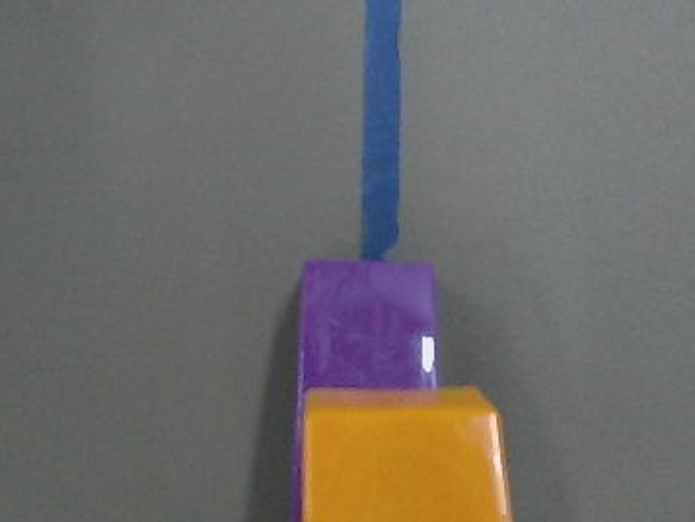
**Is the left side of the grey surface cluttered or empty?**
Empty

**Could you work out the distance between pixel (x=59, y=18) and the purple brick at (x=366, y=316)? A rough figure will do. Spell it out.**
one hundred sixteen millimetres

**How far is pixel (x=59, y=18) from me, looking through this camera? A rough figure will do. Spell it out.**
two hundred thirty-eight millimetres

**Find the distance between the purple brick at (x=366, y=316) and the camera. A rough figure will do. Spell it out.**
two hundred eleven millimetres

**From where this photo was taken, how far away is pixel (x=571, y=505)? A rough figure will do. Spell it out.**
two hundred twenty-eight millimetres

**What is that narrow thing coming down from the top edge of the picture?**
A strip of blue tape

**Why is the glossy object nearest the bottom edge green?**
It isn't green; it's orange

